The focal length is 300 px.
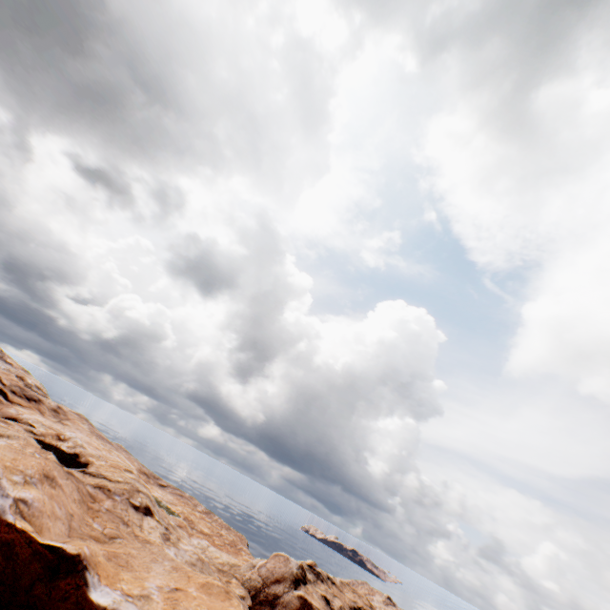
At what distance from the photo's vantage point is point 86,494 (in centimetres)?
2688

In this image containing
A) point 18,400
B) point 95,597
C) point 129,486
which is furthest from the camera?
point 18,400

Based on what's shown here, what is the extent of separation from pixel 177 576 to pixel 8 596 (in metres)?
10.6

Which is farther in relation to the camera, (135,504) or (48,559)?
(135,504)

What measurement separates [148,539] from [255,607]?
52.4ft

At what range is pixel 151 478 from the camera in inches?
2039

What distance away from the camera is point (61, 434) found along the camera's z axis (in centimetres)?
3584

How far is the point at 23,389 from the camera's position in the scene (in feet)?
139

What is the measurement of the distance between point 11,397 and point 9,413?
150 inches

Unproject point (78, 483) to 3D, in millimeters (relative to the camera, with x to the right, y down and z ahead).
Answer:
(-19726, 15573, 26578)

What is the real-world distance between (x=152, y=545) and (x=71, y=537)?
7987mm

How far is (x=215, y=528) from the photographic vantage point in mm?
49062

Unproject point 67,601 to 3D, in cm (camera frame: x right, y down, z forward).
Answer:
(-1339, 1672, 1717)

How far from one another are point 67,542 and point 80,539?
3.36 m

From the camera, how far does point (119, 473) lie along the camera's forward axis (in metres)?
33.9

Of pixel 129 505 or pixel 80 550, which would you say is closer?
pixel 80 550

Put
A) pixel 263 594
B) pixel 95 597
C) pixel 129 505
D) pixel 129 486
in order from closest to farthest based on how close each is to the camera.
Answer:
pixel 95 597 → pixel 129 505 → pixel 129 486 → pixel 263 594

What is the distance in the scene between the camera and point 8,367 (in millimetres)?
51281

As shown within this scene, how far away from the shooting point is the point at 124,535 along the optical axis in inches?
1035

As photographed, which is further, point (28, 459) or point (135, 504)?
point (135, 504)

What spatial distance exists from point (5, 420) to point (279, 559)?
115 feet

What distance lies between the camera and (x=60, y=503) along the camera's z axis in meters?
22.9

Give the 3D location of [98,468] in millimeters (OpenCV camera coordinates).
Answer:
(-22369, 17719, 33062)
